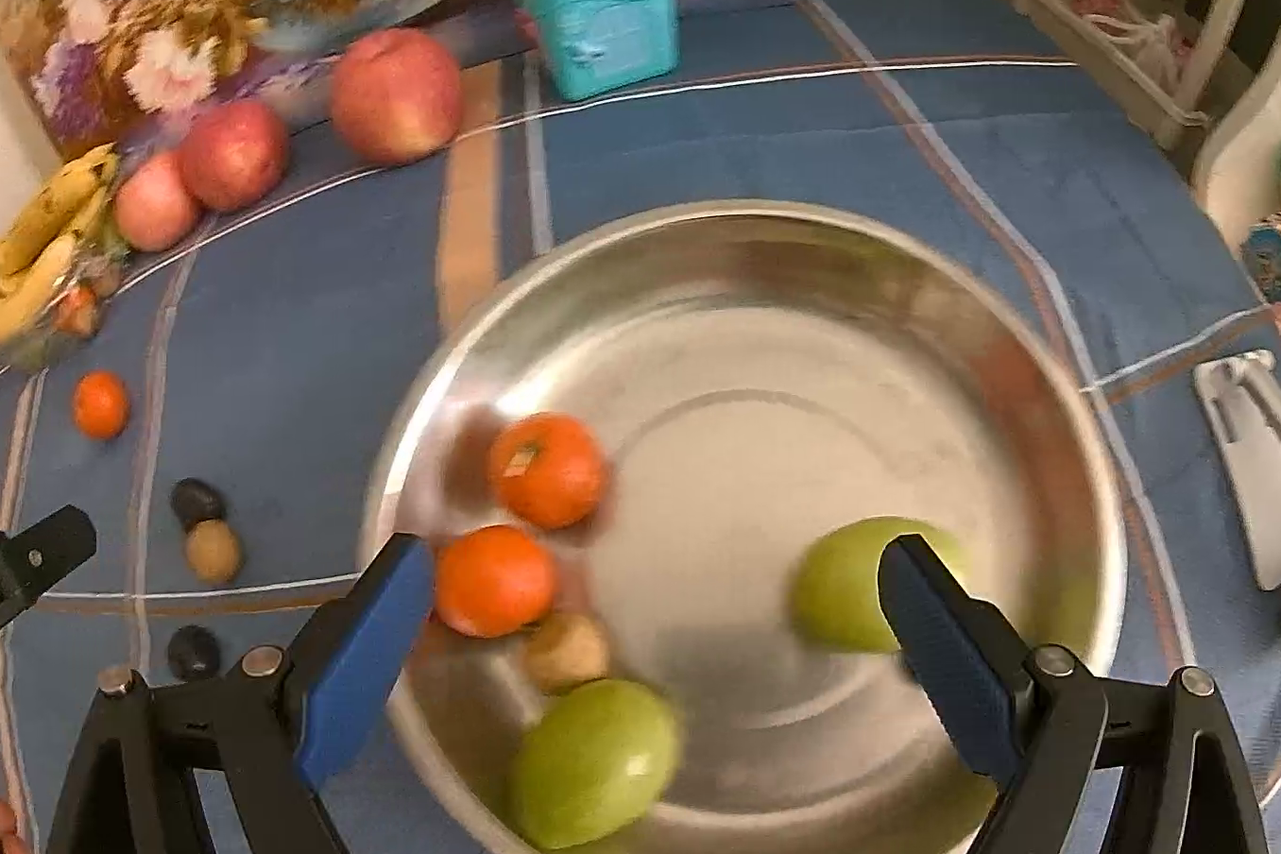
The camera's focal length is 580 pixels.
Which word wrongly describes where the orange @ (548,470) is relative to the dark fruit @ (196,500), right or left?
Left
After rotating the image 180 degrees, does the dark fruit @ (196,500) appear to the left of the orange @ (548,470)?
No
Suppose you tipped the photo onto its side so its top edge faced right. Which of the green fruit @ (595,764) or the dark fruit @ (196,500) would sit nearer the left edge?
The green fruit
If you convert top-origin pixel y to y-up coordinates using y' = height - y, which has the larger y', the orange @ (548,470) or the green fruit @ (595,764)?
The orange
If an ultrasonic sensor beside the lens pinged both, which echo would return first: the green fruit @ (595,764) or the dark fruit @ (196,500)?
The green fruit
